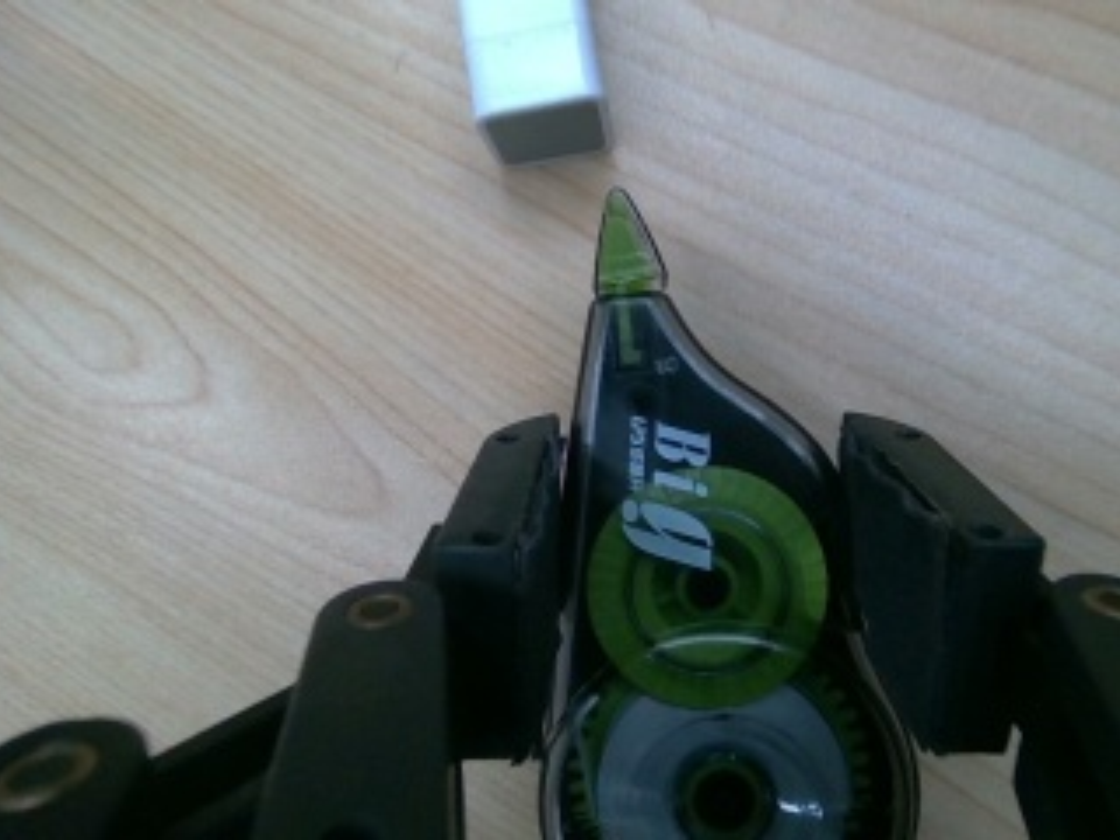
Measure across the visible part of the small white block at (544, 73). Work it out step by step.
Physical size ≈ 1.9 cm
Endpoints: (469, 86), (596, 65)
Size in pixels = √((596 − 469)² + (86 − 65)²) = 129 px
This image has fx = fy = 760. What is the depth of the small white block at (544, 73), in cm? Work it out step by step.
Distance = focal length × physical size ÷ size in pixels = 760 × 1.9 ÷ 129 = 11.2 cm
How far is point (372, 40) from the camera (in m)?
0.13
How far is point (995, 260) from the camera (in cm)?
12.4
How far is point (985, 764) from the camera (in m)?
0.12
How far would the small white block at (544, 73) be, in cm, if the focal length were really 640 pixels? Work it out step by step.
Distance = focal length × physical size ÷ size in pixels = 640 × 1.9 ÷ 129 = 9.4 cm
